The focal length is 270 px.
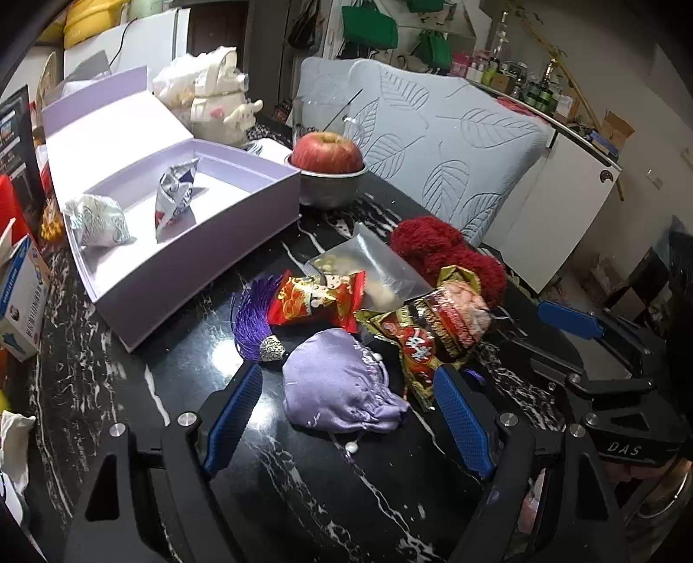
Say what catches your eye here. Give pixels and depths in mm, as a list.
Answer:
- black table (302, 498): 119 mm
- lilac pouch (341, 389): 135 mm
- lilac box (182, 242): 163 mm

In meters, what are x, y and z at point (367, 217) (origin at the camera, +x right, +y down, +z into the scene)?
(0.027, -0.091, 0.309)

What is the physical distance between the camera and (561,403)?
0.176 m

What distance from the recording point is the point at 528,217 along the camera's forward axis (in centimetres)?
120.7

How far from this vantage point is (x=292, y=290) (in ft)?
0.594

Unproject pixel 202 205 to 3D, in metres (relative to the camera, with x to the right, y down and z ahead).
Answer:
(-0.173, -0.106, 0.278)

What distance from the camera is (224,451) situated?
6.9cm

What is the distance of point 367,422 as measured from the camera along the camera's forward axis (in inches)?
5.30

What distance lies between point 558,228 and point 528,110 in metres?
0.659

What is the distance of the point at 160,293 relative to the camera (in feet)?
0.539

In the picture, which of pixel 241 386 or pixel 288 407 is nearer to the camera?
pixel 241 386

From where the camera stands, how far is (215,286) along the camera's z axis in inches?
8.19

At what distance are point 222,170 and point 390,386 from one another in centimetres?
33.1

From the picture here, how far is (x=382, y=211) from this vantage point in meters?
0.323

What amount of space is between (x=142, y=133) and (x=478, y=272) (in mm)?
465

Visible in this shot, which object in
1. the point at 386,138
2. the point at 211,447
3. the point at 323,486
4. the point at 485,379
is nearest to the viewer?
the point at 211,447

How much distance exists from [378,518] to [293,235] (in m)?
0.255

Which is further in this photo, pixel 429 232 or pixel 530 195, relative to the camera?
pixel 530 195
